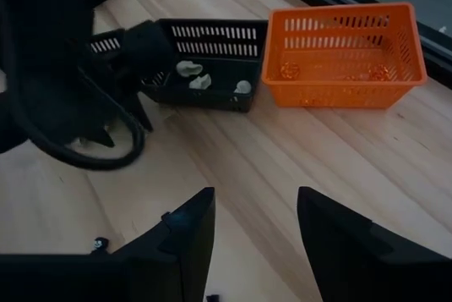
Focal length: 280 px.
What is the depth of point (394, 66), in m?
0.312
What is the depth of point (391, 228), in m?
0.254
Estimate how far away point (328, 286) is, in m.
0.080
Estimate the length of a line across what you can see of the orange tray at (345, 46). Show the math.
True size ≈ 15.4 cm
Opposite edges: (264, 61), (422, 54)
Size in pixels = √((422 - 264)² + (61 - 54)²) = 158 px
